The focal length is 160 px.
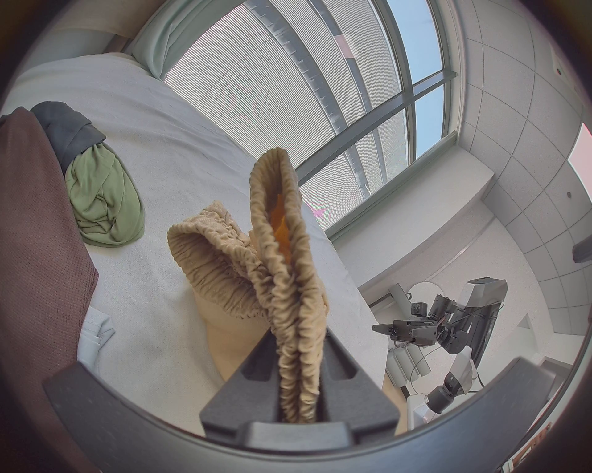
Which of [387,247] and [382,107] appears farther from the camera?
[387,247]

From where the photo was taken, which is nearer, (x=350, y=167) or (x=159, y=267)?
(x=159, y=267)

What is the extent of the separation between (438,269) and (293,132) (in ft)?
9.144

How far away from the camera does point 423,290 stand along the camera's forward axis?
2040mm

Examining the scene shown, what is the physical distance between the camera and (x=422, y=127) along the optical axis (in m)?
1.458

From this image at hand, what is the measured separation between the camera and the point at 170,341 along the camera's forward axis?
12.1 centimetres

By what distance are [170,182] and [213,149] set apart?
0.361 m

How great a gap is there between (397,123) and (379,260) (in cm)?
165.8

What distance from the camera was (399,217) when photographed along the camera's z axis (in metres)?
1.884

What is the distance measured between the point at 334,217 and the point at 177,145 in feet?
6.450

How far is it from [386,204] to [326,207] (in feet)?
2.882

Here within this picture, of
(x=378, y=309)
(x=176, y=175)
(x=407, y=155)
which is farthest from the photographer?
(x=378, y=309)

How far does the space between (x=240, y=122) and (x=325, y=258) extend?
106.6 centimetres

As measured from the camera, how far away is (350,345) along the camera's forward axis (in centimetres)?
43.6

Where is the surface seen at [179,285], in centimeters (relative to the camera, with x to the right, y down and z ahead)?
(-14.7, 6.2, 17.0)

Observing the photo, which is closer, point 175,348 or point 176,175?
point 175,348

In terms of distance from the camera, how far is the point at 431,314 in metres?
0.282

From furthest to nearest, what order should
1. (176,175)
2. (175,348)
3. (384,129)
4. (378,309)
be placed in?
1. (378,309)
2. (384,129)
3. (176,175)
4. (175,348)

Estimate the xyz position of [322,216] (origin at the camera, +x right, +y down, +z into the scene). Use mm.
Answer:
(346, -254, 2005)

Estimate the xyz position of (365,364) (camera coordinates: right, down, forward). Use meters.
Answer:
(0.239, 0.438, 0.429)

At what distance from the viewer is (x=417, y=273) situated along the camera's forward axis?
213.5cm

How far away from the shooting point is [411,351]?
5.273 feet

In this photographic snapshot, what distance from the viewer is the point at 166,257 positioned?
0.175 meters
